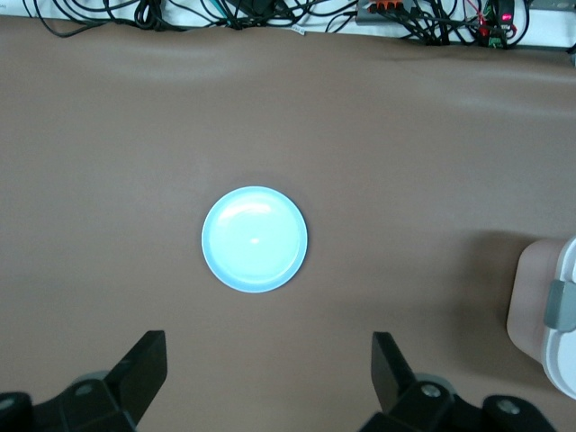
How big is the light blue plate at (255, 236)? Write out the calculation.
True size ≈ 18.6 cm
Edge pixels: (254, 186), (254, 292)
Size in pixels = 292 - 186 = 106 px
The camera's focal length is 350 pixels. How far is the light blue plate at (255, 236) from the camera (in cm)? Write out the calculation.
Depth = focal length × true size / size in pixels = 350 × 18.6 / 106 = 61.4 cm
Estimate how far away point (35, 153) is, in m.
0.646
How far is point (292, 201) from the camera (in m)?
0.627
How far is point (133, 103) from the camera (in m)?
0.642
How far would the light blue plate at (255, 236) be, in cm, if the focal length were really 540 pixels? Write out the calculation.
Depth = focal length × true size / size in pixels = 540 × 18.6 / 106 = 94.8 cm
